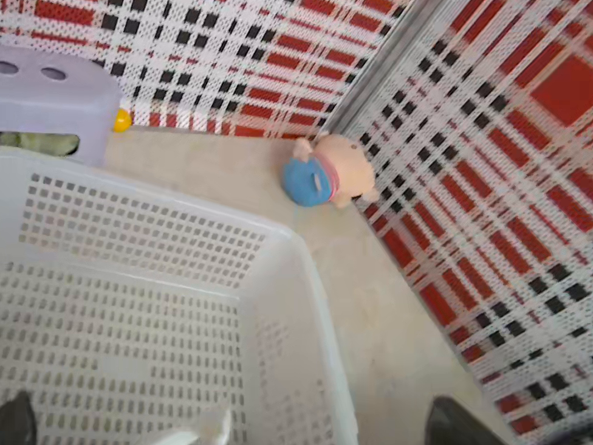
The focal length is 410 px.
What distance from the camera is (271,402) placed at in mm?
431

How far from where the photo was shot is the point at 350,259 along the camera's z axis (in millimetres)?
696

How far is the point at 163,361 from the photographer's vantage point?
0.415 meters

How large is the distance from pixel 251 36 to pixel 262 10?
4.3 cm

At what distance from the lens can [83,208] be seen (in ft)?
1.235

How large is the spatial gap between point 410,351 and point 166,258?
1.261 ft

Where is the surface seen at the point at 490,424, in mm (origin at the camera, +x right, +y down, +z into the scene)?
(260, 259, 649)

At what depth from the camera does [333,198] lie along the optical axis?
0.699 m

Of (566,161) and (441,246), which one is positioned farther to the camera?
(441,246)

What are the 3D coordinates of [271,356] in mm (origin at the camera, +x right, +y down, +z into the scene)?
(-30, 133, 454)

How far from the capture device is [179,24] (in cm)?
54.3

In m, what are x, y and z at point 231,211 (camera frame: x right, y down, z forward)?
(-0.073, -0.012, 0.443)

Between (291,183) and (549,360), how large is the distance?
446 mm

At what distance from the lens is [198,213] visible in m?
0.423

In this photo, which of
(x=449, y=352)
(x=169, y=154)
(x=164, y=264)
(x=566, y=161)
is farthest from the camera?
(x=449, y=352)

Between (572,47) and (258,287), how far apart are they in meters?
0.535

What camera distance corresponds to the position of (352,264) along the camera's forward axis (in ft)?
2.263

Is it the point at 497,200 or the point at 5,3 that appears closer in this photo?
the point at 5,3

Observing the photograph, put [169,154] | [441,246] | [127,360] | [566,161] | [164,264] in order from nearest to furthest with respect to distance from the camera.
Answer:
[127,360] < [164,264] < [169,154] < [566,161] < [441,246]

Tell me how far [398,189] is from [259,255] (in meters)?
0.426

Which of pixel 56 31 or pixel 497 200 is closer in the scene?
pixel 56 31

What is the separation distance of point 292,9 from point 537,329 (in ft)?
1.908

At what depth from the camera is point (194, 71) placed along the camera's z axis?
0.622 m
